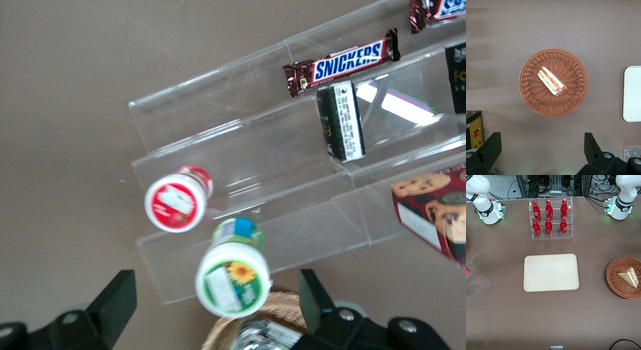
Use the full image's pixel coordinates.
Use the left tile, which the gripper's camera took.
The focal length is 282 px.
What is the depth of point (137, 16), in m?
0.40
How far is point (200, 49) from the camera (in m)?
0.40
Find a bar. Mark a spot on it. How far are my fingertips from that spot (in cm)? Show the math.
Where the fingertips would meet: pixel (218, 271), depth ≈ 15.5 cm
Bar: pixel (342, 63), depth ≈ 34.6 cm
Ahead = object depth - fingertip depth = 34.6 - 15.5 = 19.1 cm
Right of the fingertips ≈ 14.2 cm
Down from the fingertips ≈ -19.3 cm
Distance = √(ahead² + right² + down²) = √(19.1² + 14.2² + (-19.3)²) = 30.6 cm
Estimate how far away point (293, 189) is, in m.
0.28
